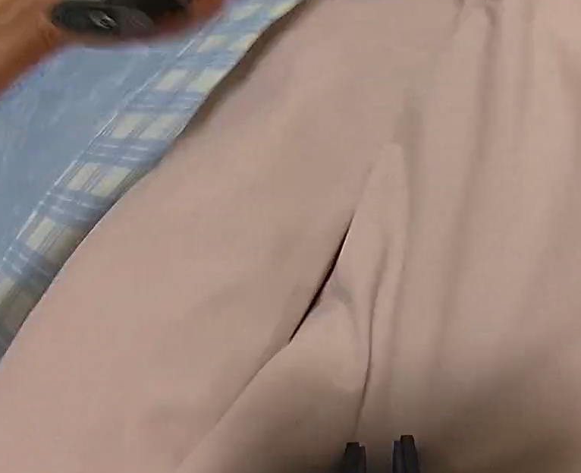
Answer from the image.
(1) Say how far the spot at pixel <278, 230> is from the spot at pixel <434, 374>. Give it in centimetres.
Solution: 8.2 cm
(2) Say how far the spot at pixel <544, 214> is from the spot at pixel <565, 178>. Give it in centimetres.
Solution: 2.2 cm
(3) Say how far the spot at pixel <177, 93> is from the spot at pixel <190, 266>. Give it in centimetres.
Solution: 25.7 cm
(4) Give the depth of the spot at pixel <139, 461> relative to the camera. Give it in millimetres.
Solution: 147 mm
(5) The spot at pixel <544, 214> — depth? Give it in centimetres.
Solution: 14.5 cm
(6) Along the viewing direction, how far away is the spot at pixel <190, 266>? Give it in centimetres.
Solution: 18.2 cm
